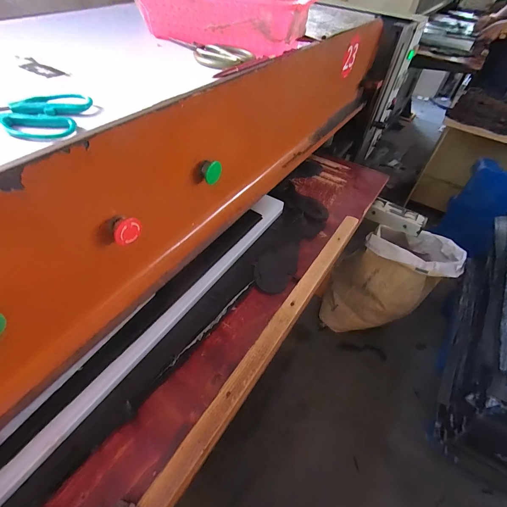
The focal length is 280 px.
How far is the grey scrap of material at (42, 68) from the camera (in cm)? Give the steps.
Edge pixels: (16, 56), (61, 76)
Real size ≈ 7.2 cm
Size in pixels = √((61 - 16)² + (76 - 56)²) = 49 px
Depth = focal length · real size / size in pixels = 280 · 7.2 / 49 = 41.1 cm
